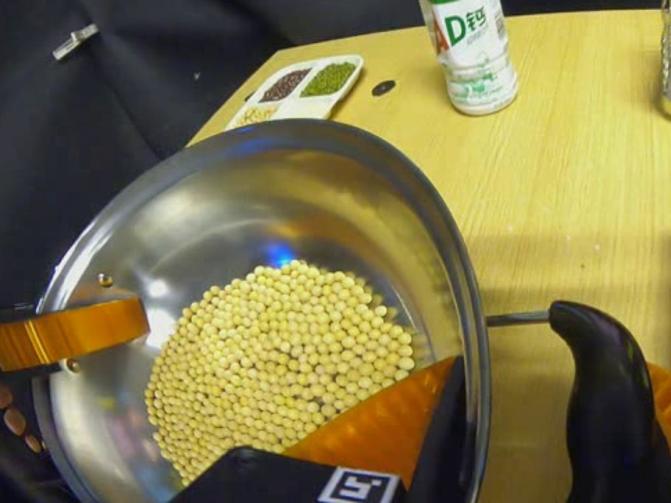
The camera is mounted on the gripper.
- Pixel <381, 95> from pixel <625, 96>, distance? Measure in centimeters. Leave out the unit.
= 26.7
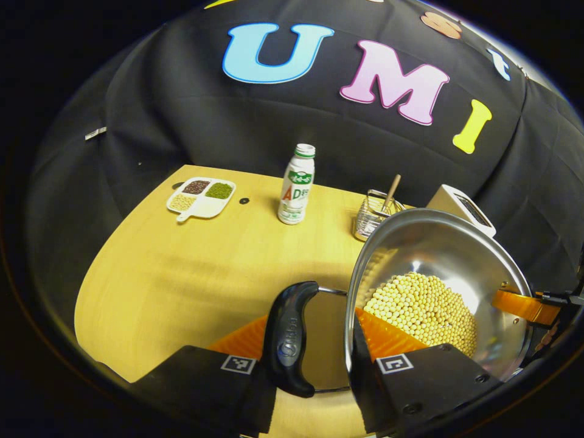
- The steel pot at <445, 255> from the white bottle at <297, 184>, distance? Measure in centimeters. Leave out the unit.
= 29.9
